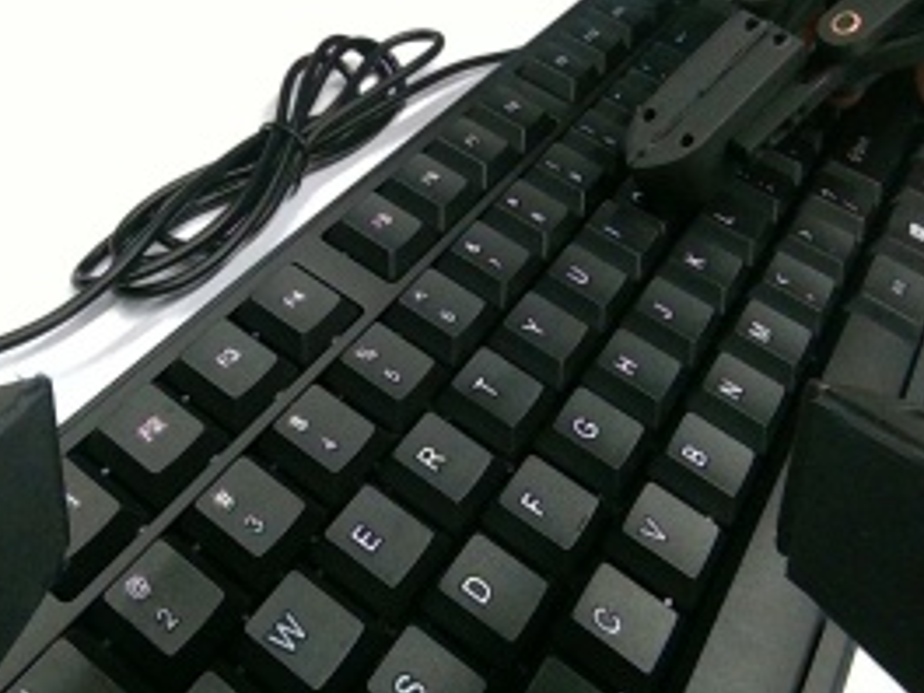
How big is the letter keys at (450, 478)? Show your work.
Physical span ~ 1.7 cm
Endpoints: (400, 441), (478, 499)
Apparent span = sqrt((478 - 400)**2 + (499 - 441)**2) = 97 px
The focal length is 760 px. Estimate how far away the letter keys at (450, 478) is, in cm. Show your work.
Depth = focal length * physical span / apparent span = 760 * 1.7 / 97 = 13.3 cm
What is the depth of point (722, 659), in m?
0.12
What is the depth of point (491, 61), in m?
0.24
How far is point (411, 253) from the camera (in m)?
0.16
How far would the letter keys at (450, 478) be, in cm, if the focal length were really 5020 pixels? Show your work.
Depth = focal length * physical span / apparent span = 5020 * 1.7 / 97 = 88.0 cm
